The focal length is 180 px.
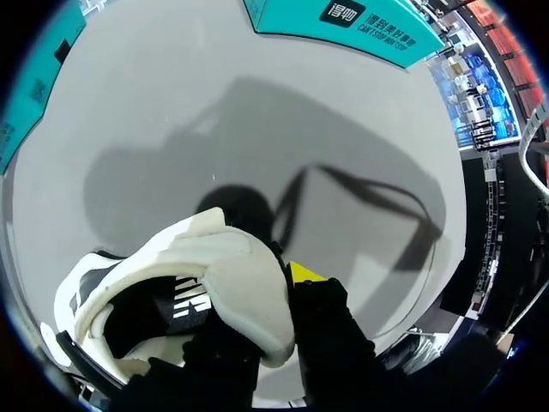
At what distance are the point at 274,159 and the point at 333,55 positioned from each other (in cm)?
20.5

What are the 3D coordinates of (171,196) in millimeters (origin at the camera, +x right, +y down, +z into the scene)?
(-97, -1, 149)

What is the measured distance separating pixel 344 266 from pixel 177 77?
29.5cm

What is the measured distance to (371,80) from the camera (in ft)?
0.74

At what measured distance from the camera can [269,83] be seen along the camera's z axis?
0.18 m

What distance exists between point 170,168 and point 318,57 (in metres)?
0.24

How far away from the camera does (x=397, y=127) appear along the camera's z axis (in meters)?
0.24

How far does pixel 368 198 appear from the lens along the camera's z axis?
21.1 centimetres

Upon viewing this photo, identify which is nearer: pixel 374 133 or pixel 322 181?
pixel 322 181

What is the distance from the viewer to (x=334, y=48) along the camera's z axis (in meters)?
0.21

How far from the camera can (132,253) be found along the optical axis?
0.441 feet

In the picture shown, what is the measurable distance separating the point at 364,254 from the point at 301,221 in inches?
4.07

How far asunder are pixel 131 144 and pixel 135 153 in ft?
0.04

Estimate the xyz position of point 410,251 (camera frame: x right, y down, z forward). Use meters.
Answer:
(0.231, 0.091, 0.241)

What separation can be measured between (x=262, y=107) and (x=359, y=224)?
0.578 ft

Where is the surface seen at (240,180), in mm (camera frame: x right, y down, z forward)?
(-34, -16, 168)

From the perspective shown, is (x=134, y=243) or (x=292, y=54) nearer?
(x=134, y=243)

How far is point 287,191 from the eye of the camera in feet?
0.59

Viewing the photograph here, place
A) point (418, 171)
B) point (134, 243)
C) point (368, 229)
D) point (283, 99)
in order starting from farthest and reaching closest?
1. point (418, 171)
2. point (368, 229)
3. point (283, 99)
4. point (134, 243)

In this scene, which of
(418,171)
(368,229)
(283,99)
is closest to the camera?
(283,99)

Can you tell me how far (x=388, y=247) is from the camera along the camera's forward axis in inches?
8.75

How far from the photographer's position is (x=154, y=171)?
0.474ft
